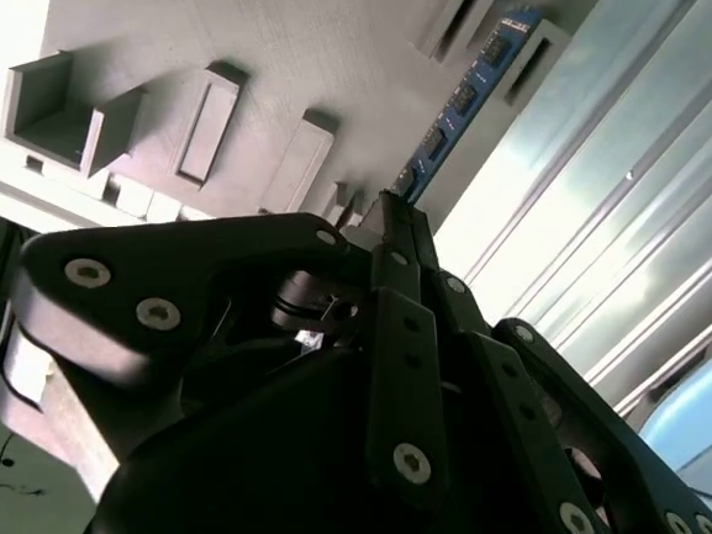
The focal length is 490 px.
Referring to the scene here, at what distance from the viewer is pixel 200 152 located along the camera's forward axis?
9.18 inches

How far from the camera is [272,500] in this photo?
2.40 inches

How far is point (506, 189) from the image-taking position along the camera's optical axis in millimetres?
256

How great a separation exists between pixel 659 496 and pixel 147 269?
10.0 cm

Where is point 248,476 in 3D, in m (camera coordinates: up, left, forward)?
(-0.027, 0.014, 0.062)

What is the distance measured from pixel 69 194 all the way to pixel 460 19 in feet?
0.71

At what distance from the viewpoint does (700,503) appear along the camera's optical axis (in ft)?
0.30

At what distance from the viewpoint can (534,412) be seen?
0.287ft

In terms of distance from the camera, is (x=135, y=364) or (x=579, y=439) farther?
(x=579, y=439)

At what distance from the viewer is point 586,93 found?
230mm

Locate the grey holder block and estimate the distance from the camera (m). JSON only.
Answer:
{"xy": [209, 126], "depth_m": 0.226}

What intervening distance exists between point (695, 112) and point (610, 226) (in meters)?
0.07

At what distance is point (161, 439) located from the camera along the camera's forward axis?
0.06 meters

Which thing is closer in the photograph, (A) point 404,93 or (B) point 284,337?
(B) point 284,337

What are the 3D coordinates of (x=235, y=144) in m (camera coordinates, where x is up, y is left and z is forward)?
(0.060, 0.059, 0.240)

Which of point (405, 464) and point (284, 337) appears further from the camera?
point (284, 337)

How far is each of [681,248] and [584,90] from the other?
11.5cm

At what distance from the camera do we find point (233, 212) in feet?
0.85
